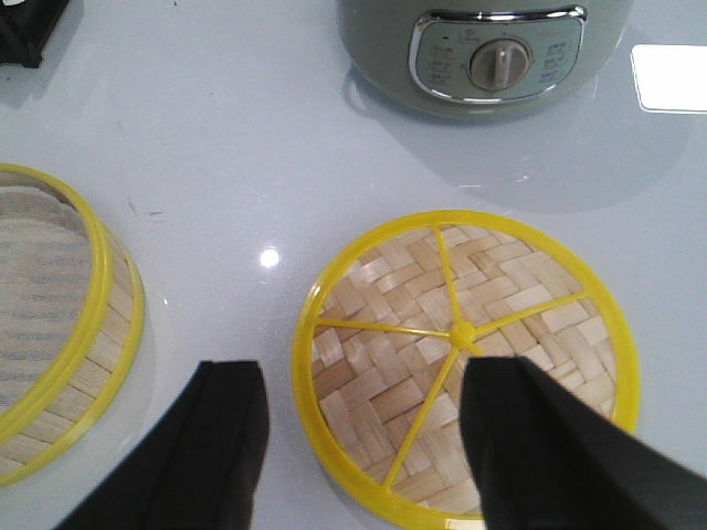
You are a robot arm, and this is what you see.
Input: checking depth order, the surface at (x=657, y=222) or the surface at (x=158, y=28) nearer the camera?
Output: surface at (x=657, y=222)
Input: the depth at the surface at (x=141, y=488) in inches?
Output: 3.0
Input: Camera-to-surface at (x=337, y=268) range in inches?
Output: 15.5
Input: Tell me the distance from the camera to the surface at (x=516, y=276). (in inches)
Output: 14.6
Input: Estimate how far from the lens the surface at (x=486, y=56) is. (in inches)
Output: 15.1
